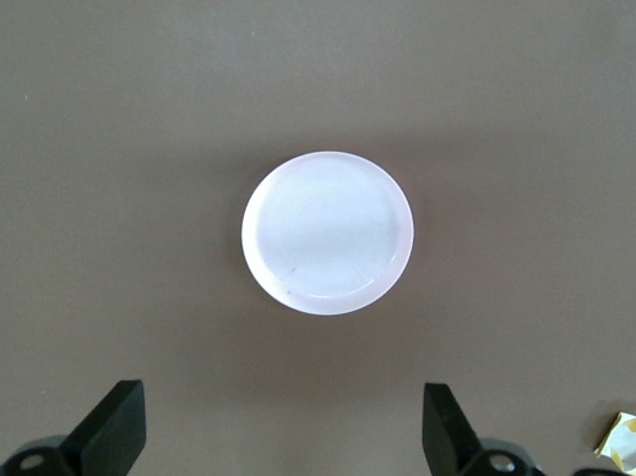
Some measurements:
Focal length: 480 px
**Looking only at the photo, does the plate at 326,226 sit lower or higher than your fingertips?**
higher

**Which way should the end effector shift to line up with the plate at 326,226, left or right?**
right

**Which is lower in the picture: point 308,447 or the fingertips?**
point 308,447

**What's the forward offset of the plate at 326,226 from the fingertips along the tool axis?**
36.6 centimeters

